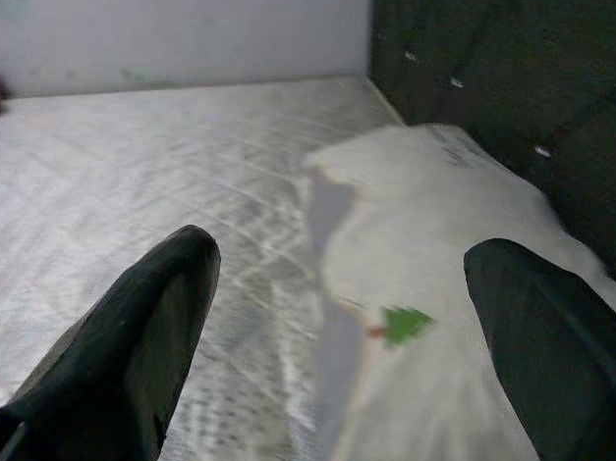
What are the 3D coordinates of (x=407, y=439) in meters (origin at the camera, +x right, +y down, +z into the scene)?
(0.078, 0.166, 0.314)

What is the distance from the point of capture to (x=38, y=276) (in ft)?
2.072

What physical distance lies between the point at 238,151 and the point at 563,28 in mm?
683

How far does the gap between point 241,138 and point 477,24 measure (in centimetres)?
59.5

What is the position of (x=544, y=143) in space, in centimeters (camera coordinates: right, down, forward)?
(31.8, -11.7, 53.1)

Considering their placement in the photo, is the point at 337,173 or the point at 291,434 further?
the point at 337,173

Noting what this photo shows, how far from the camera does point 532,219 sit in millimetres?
431

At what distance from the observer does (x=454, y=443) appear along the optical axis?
0.986 feet

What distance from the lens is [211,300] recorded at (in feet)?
0.330

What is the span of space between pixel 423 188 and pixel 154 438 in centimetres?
46.7

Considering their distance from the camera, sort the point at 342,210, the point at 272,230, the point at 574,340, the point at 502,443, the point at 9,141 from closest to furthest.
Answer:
the point at 574,340
the point at 502,443
the point at 342,210
the point at 272,230
the point at 9,141

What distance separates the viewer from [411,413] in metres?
0.320

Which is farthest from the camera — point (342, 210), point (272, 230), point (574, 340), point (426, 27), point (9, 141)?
point (9, 141)

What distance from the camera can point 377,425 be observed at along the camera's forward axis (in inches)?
13.04

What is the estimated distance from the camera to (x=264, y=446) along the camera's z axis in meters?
0.414

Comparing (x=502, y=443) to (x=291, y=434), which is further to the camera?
(x=291, y=434)

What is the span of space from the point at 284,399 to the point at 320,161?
1.207ft

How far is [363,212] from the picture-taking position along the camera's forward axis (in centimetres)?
46.7

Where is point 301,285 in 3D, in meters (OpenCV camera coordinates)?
(-0.010, 0.084, 0.604)

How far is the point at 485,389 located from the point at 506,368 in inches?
10.22

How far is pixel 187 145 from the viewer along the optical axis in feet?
3.304

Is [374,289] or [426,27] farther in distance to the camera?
[426,27]

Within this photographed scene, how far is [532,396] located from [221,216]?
2.317ft
